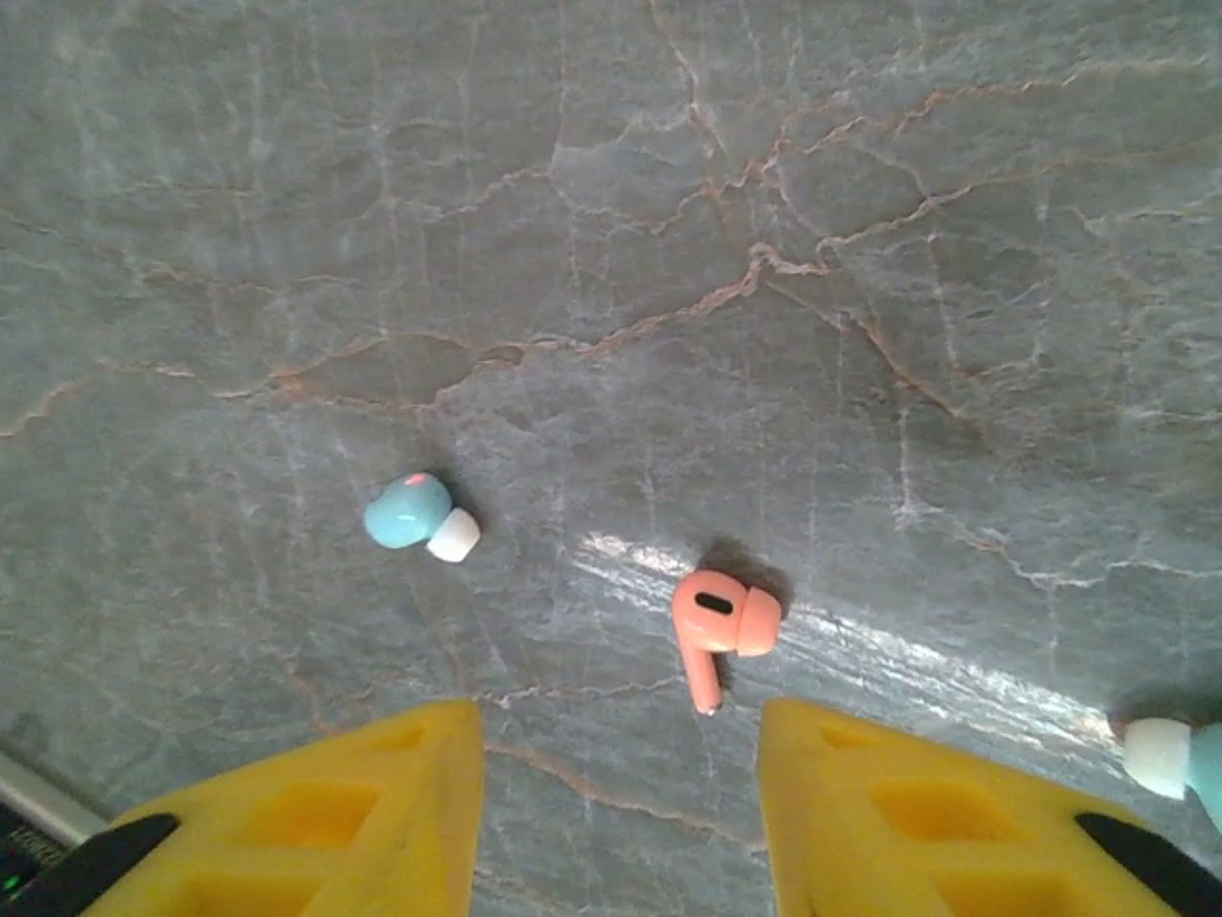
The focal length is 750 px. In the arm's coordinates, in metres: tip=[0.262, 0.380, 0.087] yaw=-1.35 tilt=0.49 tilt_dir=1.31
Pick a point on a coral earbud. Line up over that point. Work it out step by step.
Coral earbud: pixel (722, 621)
Spot straight below the gripper: (759, 559)
Error right in the image ~ -0.004 m
Error up in the image ~ -0.009 m
Image right, in the arm's axes = (cos(yaw), sin(yaw)) = (cos(-1.35), sin(-1.35)) = (0.219, -0.976)
Image up, in the arm's axes = (-sin(yaw), cos(yaw)) = (0.976, 0.219)
Move = error right * image right + error up * image up = -0.004 * (0.219, -0.976) + (-0.009) * (0.976, 0.219) = (-0.010, 0.002) m
Target = tip + move = (0.262, 0.380) + (-0.010, 0.002) = (0.252, 0.382) m
Length of the move = sqrt((-0.010)**2 + 0.002**2) = 0.010 m
Lined up to begin with (within 0.02 m)? 0.010 < 0.02, so yes
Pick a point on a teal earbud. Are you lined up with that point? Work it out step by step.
Teal earbud: pixel (413, 512)
Spot straight below the gripper: (759, 559)
Error right in the image ~ -0.075 m
Error up in the image ~ 0.004 m
Image right, in the arm's axes = (cos(yaw), sin(yaw)) = (cos(-1.35), sin(-1.35)) = (0.219, -0.976)
Image up, in the arm's axes = (-sin(yaw), cos(yaw)) = (0.976, 0.219)
Move = error right * image right + error up * image up = -0.075 * (0.219, -0.976) + 0.004 * (0.976, 0.219) = (-0.013, 0.074) m
Target = tip + move = (0.262, 0.380) + (-0.013, 0.074) = (0.249, 0.454) m
Length of the move = sqrt((-0.013)**2 + 0.074**2) = 0.075 m
Lined up (within 0.02 m)? 0.075 >= 0.02, so no
